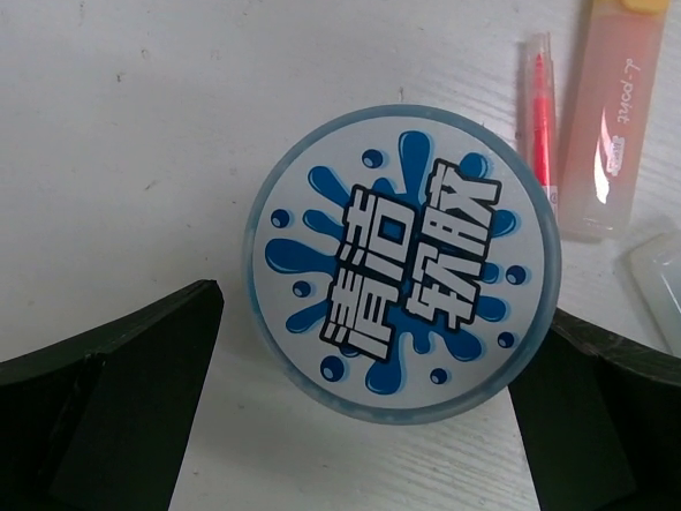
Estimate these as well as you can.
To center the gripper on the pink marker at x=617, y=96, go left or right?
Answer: right
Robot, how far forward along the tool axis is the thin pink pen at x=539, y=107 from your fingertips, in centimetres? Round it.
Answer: 5 centimetres
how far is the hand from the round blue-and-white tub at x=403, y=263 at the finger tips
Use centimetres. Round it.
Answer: 6 centimetres
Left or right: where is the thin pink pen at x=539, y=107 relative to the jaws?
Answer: right
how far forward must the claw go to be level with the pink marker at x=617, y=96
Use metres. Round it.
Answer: 0.05 metres
